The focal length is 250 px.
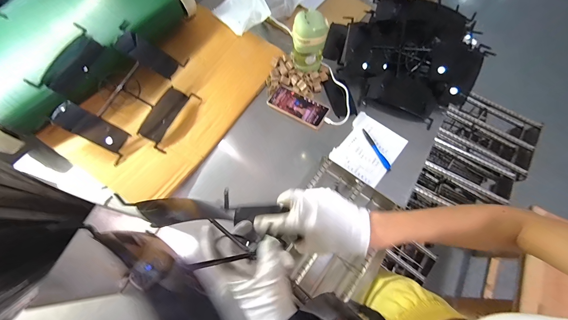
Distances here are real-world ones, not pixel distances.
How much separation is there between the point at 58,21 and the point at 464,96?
1141mm

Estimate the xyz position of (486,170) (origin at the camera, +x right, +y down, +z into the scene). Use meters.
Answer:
(0.626, 0.032, 0.771)

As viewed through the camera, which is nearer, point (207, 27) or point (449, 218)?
point (449, 218)

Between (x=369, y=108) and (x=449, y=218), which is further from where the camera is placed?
(x=369, y=108)

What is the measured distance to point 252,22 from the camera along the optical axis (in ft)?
2.50

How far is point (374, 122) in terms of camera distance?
2.146 ft

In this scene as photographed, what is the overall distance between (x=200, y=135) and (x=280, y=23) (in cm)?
42.9

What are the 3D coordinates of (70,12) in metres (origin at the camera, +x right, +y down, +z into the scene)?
(-0.534, -0.368, 0.627)

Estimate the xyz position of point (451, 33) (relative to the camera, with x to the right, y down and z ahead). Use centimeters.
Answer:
(47.2, -35.7, 70.6)

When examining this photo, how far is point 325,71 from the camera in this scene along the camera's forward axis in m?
0.72

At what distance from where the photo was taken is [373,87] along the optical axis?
78.3 centimetres

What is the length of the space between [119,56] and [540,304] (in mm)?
1269

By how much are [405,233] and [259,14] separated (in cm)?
71.8

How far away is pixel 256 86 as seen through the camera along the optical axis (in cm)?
70.9

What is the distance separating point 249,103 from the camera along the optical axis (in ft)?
2.30

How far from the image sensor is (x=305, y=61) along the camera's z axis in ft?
2.26

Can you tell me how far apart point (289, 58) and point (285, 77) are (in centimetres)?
6.1

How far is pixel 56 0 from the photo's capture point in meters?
0.63

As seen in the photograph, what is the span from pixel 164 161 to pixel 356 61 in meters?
0.64

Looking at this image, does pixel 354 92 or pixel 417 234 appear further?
pixel 354 92

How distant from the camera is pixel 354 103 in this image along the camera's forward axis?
68.5cm
